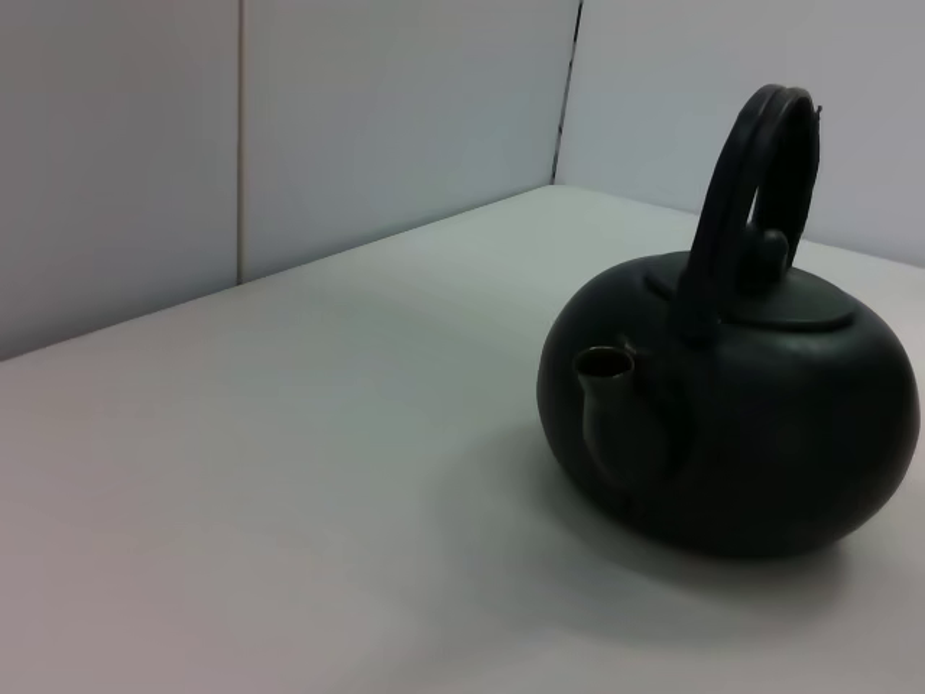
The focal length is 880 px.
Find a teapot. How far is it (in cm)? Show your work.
Location: (737, 420)
Edge pixels: (653, 256), (901, 478)
Size in pixels = √((901 - 653)² + (478 - 256)²) = 333 px
True size ≈ 11.3 cm
Distance = focal length × true size / size in pixels = 880 × 11.3 / 333 = 29.9 cm
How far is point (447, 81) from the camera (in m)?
0.633
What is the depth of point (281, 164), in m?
0.514
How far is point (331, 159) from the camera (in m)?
0.551
